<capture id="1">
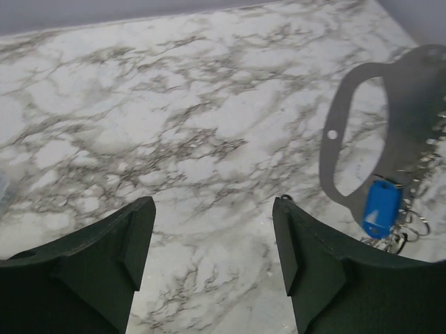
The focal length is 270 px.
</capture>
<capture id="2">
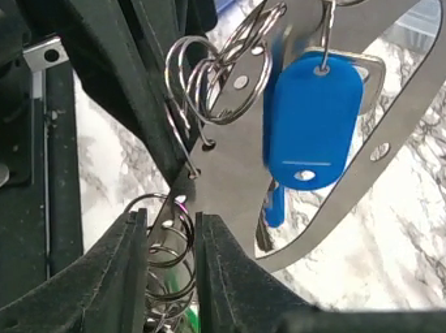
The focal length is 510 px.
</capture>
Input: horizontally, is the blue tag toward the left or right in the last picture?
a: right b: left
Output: a
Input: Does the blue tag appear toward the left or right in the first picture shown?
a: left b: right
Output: b
